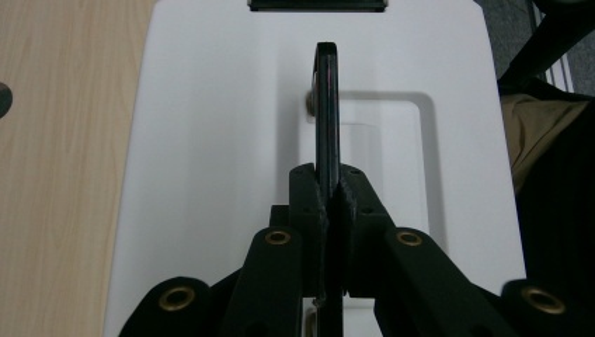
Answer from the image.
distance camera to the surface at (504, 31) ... 106.8 centimeters
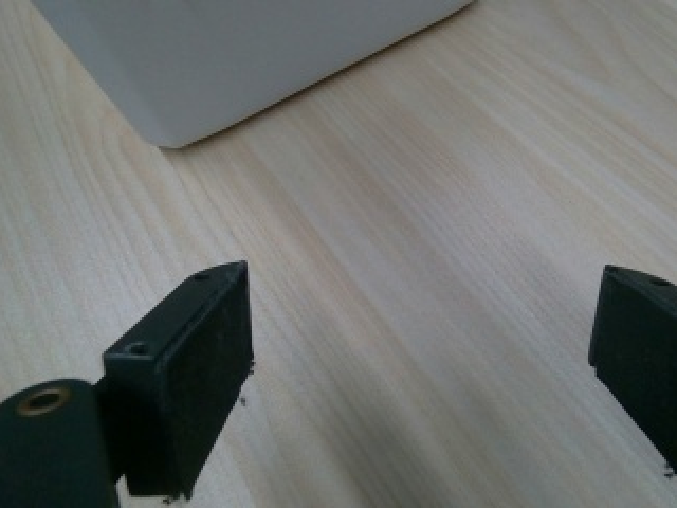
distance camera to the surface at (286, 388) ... 14.2 centimeters
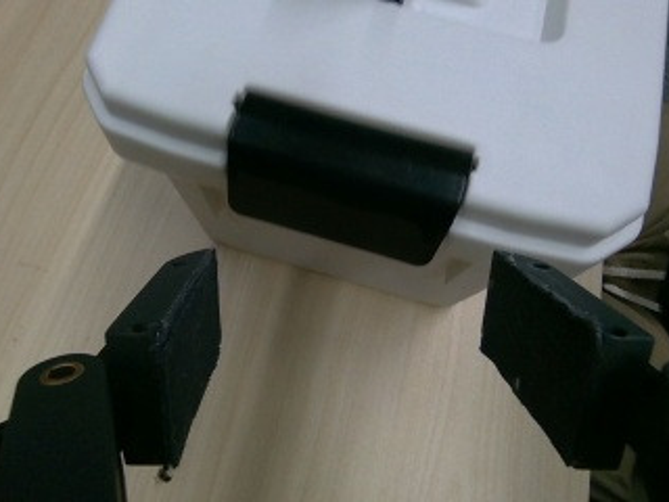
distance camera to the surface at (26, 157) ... 27.8 centimeters
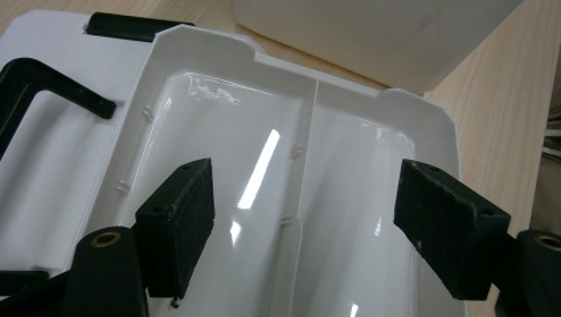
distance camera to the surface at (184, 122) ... 16.7 centimeters
